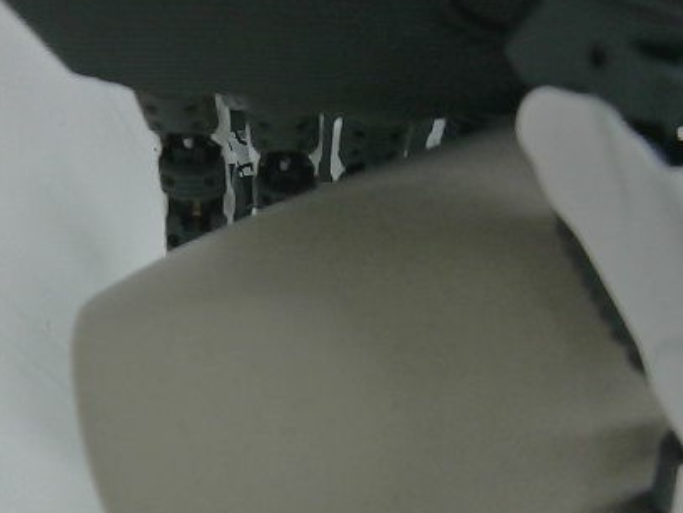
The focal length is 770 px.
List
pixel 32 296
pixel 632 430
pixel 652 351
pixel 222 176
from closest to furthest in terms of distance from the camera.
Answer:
1. pixel 652 351
2. pixel 632 430
3. pixel 222 176
4. pixel 32 296

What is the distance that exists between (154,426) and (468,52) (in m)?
0.074

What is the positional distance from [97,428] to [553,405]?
2.90 inches

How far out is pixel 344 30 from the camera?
89mm

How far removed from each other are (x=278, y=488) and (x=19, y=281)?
413 mm

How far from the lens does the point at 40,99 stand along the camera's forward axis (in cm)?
55.2

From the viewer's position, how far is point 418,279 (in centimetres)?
11.5

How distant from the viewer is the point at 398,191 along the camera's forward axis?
123mm

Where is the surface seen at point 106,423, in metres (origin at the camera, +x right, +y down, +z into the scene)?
(-0.040, 0.028, 0.126)

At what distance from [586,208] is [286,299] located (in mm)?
49

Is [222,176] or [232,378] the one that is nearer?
[232,378]

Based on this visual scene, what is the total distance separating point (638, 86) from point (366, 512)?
7.1 centimetres

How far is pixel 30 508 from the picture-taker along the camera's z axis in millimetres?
447

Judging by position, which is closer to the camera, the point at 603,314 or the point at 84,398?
the point at 603,314

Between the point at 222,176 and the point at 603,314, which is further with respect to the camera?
the point at 222,176

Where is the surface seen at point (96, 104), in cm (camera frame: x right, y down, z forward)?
(-20.8, -12.9, 65.0)

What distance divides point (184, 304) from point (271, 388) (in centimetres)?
2.1

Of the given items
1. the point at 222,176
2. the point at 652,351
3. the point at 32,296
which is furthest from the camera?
the point at 32,296

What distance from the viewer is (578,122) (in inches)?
3.16

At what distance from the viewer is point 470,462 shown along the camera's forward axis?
0.111 meters

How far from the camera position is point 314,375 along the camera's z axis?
0.114 m

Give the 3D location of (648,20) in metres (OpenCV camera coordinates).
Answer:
(0.027, -0.020, 0.071)

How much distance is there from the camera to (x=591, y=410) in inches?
4.31
